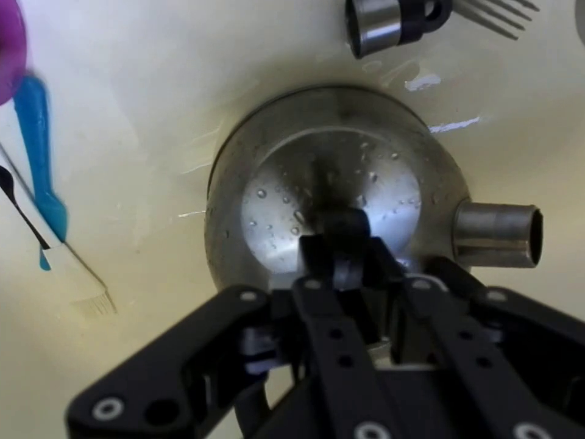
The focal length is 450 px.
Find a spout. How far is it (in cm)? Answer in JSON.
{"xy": [499, 234], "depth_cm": 21.3}
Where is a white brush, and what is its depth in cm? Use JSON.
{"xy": [74, 277], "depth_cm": 40.2}
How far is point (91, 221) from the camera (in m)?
0.378
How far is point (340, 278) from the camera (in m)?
0.154
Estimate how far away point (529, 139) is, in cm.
34.6
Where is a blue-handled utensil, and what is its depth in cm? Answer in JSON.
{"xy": [38, 152], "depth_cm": 34.2}
